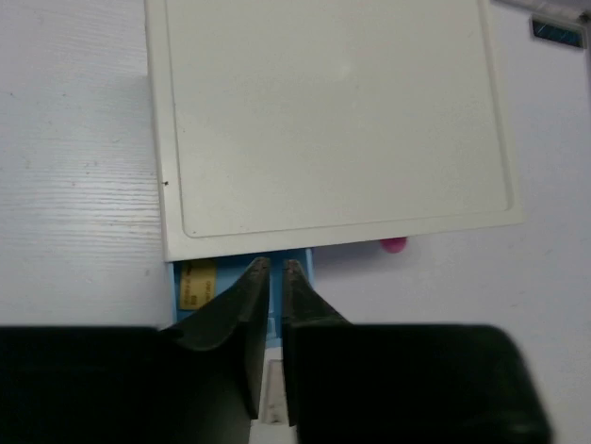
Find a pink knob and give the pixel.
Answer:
(393,244)

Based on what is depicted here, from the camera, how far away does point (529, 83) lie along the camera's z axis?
512 millimetres

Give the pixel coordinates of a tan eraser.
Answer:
[196,284]

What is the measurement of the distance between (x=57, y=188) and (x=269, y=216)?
0.213 meters

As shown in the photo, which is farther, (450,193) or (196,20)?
(450,193)

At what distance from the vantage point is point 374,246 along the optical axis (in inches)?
15.57

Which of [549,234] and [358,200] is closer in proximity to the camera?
[358,200]

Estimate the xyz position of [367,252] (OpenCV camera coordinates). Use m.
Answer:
(0.075, 0.032, 0.391)

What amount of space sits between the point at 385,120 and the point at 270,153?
75 mm

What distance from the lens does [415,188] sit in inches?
8.76

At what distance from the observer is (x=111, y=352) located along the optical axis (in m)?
0.044

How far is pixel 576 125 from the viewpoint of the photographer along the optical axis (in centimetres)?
53.7

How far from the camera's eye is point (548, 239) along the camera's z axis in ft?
1.602

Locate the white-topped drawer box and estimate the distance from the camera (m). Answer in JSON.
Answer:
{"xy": [325, 119], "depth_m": 0.207}

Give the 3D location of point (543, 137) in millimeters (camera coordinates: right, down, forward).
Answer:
(341, -116, 509)

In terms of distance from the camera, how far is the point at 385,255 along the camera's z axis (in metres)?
0.399

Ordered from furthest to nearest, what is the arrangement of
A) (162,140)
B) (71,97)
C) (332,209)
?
(71,97), (332,209), (162,140)

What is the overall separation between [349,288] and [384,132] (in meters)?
0.200

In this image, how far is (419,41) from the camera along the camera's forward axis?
0.776 feet

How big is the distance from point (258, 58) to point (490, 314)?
401mm
